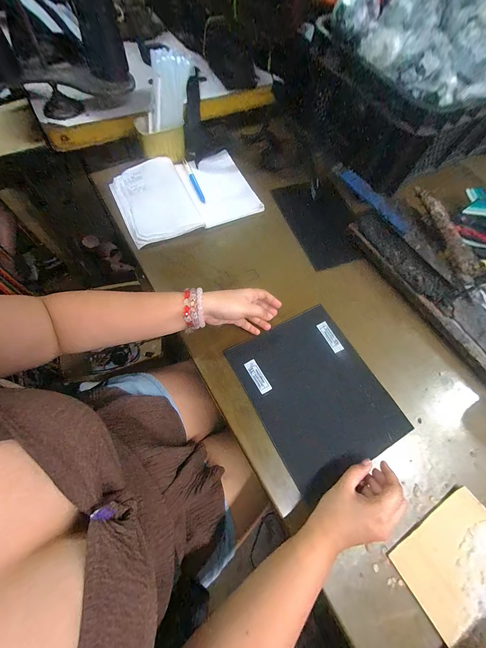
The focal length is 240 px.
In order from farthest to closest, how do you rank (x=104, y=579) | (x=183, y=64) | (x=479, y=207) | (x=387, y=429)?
(x=479, y=207) > (x=183, y=64) > (x=387, y=429) > (x=104, y=579)

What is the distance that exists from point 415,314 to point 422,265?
0.316 ft

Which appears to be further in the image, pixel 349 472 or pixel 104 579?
pixel 349 472

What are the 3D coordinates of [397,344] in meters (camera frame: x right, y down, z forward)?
(0.290, 0.041, 0.472)

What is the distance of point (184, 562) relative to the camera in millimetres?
328

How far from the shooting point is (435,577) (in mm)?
316

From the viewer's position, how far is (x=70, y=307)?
303mm

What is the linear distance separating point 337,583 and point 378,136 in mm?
788

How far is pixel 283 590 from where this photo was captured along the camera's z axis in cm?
25.7

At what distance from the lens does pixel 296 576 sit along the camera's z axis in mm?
264

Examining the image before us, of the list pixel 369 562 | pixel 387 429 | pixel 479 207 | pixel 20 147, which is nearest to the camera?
pixel 369 562

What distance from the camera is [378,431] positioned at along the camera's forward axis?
15.59 inches

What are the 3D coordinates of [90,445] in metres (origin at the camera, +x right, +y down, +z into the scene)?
(-0.130, 0.105, 0.197)

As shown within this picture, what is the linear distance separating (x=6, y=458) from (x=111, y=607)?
116mm

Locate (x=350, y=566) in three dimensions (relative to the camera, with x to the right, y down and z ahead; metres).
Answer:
(0.142, 0.324, 0.315)

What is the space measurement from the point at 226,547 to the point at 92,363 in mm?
1000

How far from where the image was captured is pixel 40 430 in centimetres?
17.2

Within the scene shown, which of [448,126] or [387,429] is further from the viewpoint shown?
[448,126]

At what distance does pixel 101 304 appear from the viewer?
0.319 metres

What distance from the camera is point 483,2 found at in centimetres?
46.7

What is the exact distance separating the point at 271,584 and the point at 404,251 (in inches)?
22.41

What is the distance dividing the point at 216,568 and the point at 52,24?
1243 mm
